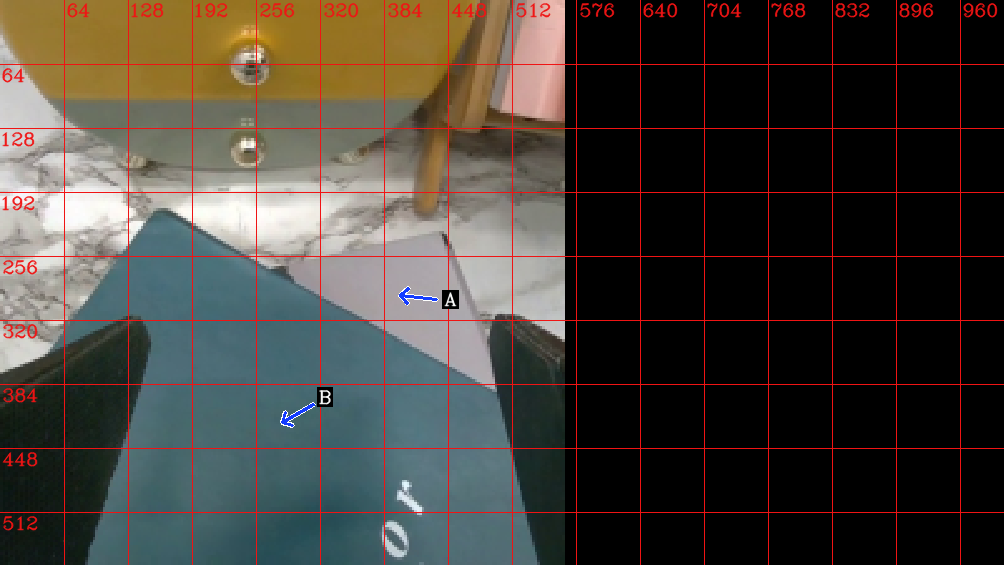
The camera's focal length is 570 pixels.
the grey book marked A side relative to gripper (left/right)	Right.
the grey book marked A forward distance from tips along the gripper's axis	3 in.
